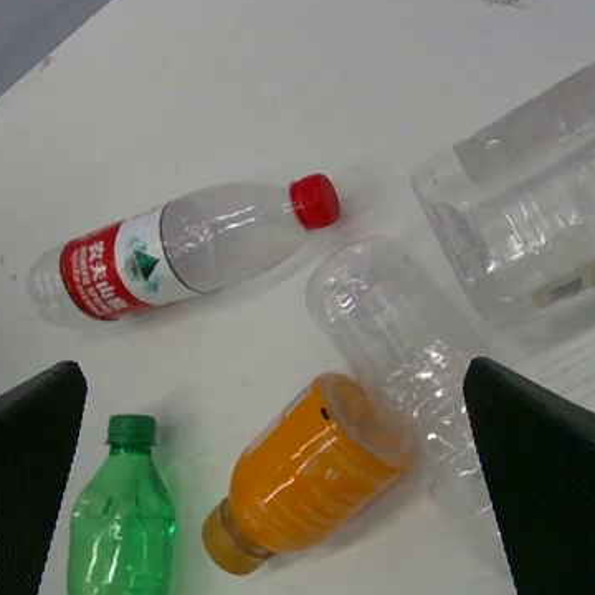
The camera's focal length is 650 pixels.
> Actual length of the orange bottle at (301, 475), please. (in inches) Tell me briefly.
5.1 in end to end.
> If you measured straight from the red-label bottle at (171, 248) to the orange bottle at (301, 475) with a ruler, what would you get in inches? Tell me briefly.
approx 6.3 in
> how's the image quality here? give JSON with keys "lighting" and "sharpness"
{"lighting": "adequate", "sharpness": "slightly soft"}
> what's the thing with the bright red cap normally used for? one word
Drinking
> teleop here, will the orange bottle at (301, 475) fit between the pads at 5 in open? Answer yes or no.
yes
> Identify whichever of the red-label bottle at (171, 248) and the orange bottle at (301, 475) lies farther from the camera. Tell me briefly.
The red-label bottle is farther.
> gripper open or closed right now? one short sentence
The gripper is open.
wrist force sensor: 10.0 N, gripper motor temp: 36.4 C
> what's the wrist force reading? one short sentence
The wrist force sensor reads 10.0 N.
